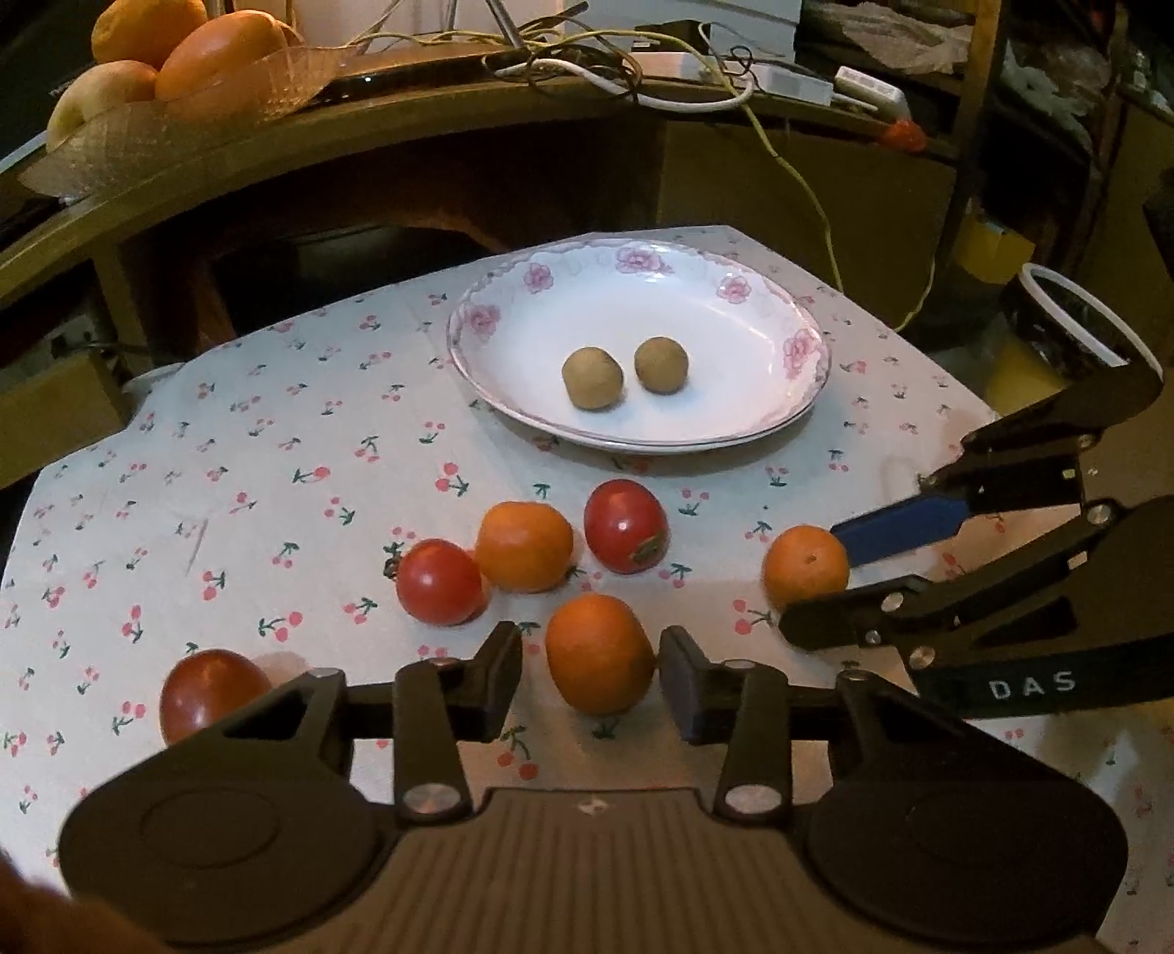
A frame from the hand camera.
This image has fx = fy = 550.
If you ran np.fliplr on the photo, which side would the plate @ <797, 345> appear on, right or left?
left
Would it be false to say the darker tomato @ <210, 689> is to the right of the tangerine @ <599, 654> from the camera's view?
yes
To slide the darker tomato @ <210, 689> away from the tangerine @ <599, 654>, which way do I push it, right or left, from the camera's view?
left
